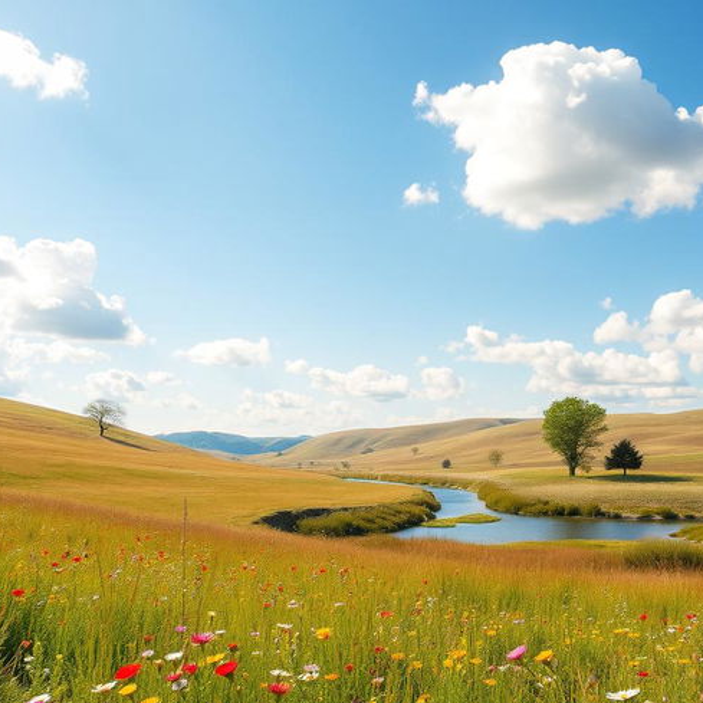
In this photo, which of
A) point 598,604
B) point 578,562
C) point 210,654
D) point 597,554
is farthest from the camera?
point 597,554

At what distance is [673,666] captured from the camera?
4129mm

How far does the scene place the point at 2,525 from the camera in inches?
471

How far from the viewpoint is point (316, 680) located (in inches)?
110

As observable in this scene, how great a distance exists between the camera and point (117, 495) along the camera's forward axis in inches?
1653

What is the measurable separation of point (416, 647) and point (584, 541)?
128 feet

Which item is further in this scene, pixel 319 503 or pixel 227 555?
pixel 319 503

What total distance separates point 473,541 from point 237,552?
3011cm

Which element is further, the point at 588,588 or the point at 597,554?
the point at 597,554

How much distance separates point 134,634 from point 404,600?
342cm

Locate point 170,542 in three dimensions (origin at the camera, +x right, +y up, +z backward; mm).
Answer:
(-4467, -4781, -13998)

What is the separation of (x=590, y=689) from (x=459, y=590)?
19.3 feet

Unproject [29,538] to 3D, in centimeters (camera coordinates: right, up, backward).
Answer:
(-670, -393, -1191)

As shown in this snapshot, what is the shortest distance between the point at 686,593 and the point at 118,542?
11995 mm

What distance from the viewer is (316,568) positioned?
33.2 feet

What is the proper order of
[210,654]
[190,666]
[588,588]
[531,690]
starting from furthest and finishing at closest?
[588,588] > [210,654] > [531,690] > [190,666]

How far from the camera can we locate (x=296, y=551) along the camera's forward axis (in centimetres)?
1484

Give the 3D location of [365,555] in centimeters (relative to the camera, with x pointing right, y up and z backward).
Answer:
(42, -571, -1542)

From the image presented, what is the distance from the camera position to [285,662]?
10.8 ft

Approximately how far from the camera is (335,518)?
42974 mm

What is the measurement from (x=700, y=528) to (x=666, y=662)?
46.3 metres

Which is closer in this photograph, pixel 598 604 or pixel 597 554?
pixel 598 604

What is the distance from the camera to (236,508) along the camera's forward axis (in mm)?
42910
